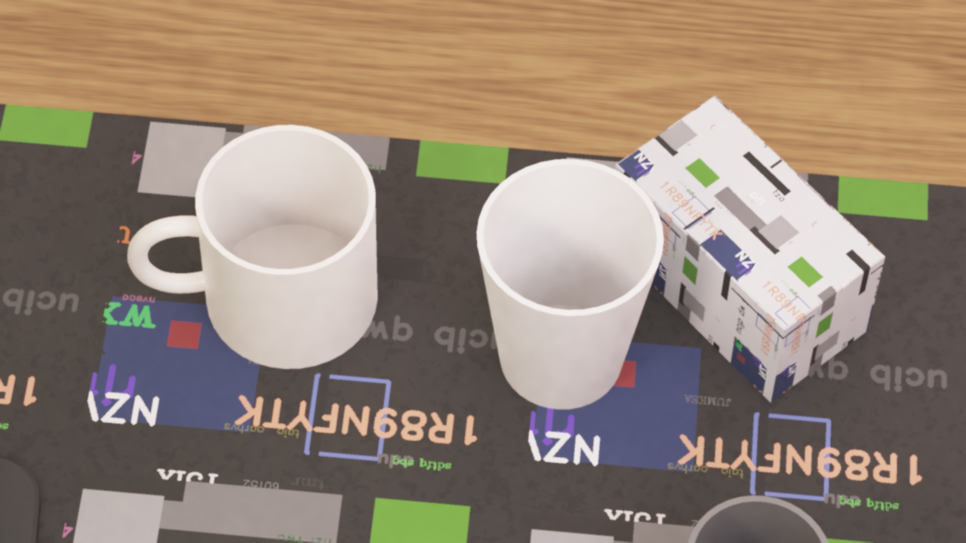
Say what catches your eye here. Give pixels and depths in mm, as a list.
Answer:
- mug [278,225]: 1609 mm
- box [753,250]: 1525 mm

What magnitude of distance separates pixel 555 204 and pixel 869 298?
0.17 m

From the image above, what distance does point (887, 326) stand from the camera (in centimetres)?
158.7

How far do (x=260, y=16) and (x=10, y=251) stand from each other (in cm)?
120.5

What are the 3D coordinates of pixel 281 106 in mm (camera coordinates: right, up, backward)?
(-179, 146, -2734)

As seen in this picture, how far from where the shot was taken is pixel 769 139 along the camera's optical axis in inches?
107.24

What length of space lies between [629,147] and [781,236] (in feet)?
3.91

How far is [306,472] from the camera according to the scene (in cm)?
153.6

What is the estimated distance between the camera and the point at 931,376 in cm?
157.2

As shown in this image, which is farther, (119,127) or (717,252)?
(119,127)

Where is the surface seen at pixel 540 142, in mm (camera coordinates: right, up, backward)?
(51, 114, -2718)

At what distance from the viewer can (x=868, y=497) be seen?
153.4 centimetres

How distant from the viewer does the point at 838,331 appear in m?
1.56

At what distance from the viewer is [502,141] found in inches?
107.00

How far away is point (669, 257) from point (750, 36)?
1.25m

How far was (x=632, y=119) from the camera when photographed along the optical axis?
8.966 feet

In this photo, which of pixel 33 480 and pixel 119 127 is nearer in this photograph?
pixel 33 480
